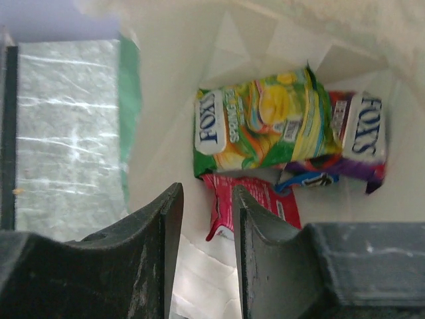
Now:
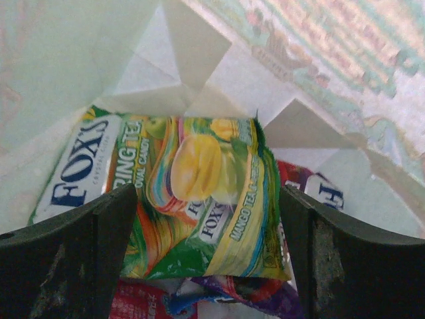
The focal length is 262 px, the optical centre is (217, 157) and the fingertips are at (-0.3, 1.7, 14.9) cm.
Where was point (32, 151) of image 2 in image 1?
[179, 122]
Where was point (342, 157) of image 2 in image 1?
[381, 75]
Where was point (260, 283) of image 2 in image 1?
[326, 158]
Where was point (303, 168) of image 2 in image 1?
[349, 91]
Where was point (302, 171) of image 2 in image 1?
[348, 93]
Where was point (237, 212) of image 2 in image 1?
[304, 123]
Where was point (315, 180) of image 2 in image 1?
[358, 96]
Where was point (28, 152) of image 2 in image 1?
[178, 124]
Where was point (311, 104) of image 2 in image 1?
[345, 45]
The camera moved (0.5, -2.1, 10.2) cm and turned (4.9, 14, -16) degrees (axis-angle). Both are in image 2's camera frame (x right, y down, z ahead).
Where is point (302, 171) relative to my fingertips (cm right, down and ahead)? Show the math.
Same point in image 1: (348, 93)
Lens distortion: too large to triangulate
Depth by eye ≈ 21.1 cm
Right of the camera = (x - centre x) · depth / focal length = (302 - 217) · 21.1 / 262 = 6.8 cm
Down from the camera = (y - centre y) · depth / focal length = (171 - 157) · 21.1 / 262 = 1.1 cm
Offset = (right, down, depth) - fingertips = (6.8, 1.1, 21.1) - (-0.3, 1.7, 14.9) = (7.1, -0.6, 6.2) cm
Is that point where the fingertips would close? no
